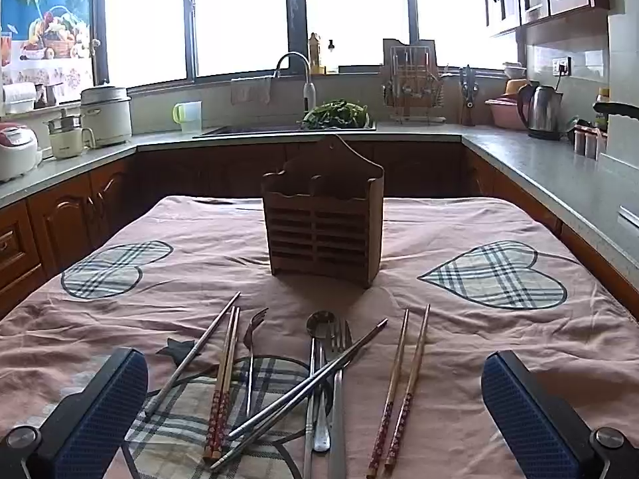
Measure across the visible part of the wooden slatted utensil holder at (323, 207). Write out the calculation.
True size ≈ 18.6 cm
Opposite edges: (319, 274), (324, 137)
Size in pixels = sqrt((324 - 319)^2 + (274 - 137)^2) = 137 px
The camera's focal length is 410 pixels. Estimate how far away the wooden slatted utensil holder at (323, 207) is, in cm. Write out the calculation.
Distance from the camera = focal length * true size / size in pixels = 410 * 18.6 / 137 = 55.7 cm
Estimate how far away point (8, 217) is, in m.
1.016
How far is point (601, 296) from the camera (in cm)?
42.5
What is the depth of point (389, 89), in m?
1.839
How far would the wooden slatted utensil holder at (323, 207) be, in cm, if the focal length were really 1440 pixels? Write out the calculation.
Distance from the camera = focal length * true size / size in pixels = 1440 * 18.6 / 137 = 195.5 cm
